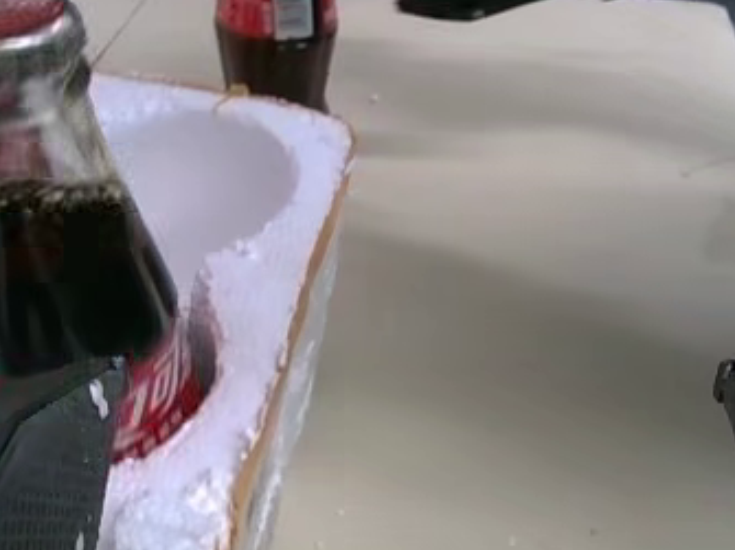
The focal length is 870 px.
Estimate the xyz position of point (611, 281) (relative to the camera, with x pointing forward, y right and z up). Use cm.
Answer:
(38.3, 10.7, -0.3)

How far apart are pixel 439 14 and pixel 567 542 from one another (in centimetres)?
22.2

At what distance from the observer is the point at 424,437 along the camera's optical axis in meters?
0.305

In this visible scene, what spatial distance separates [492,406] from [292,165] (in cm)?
12.3

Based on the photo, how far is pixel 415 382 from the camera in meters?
0.325

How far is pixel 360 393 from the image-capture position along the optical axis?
1.043 feet

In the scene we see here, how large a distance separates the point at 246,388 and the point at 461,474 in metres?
0.135

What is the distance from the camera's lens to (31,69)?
15.1 cm

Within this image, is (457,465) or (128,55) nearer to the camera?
(457,465)

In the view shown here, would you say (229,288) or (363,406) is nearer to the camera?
(229,288)

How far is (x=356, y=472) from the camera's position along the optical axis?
29.1 cm

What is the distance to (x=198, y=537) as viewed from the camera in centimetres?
15.1

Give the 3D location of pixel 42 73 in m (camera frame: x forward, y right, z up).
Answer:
(0.153, -0.058, 0.036)

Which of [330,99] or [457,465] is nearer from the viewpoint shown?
[457,465]

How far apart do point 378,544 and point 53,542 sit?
206 mm

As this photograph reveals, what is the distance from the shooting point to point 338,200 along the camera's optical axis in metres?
0.250

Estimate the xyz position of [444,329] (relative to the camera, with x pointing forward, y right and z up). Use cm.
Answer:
(34.8, 3.1, -2.3)

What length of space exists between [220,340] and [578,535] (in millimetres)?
149

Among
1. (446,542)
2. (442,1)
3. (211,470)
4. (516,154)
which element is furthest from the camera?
(516,154)

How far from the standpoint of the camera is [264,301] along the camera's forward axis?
8.13 inches

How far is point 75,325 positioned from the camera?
0.578 feet

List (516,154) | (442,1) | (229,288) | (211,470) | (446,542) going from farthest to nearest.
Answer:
(516,154) > (442,1) > (446,542) > (229,288) > (211,470)

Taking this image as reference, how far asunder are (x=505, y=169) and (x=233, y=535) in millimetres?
316
